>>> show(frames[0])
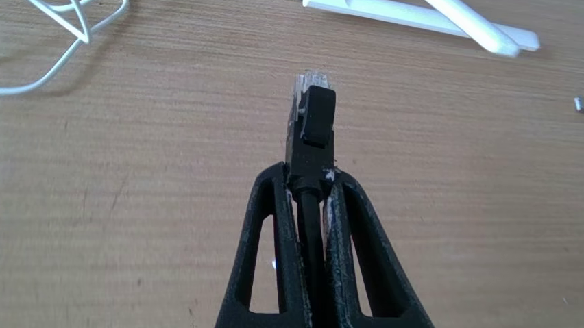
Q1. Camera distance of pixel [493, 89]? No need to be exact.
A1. ~30 cm.

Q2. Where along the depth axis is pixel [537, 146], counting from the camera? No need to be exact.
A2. ~29 cm.

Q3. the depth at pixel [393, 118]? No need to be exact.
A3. ~27 cm.

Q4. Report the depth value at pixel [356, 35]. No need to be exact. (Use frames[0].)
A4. ~29 cm.

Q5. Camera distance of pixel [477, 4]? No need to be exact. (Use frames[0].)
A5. ~34 cm.

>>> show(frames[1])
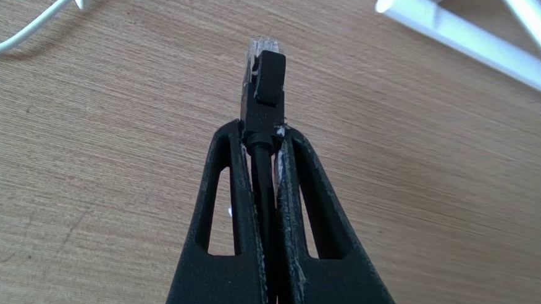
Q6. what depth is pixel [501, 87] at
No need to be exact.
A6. ~23 cm.

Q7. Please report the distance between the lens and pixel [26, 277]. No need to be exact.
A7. ~12 cm.

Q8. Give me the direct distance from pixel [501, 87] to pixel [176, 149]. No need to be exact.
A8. ~18 cm.

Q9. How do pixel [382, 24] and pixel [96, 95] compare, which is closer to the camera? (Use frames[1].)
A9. Pixel [96, 95].

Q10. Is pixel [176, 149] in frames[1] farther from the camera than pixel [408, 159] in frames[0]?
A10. No.

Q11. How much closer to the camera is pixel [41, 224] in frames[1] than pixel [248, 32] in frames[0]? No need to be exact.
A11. 14 cm.

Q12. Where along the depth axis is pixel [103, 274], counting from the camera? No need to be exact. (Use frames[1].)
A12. ~13 cm.

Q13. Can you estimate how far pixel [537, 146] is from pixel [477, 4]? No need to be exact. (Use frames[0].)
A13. ~12 cm.

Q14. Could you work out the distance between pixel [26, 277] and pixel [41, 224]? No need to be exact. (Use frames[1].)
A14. ~2 cm.

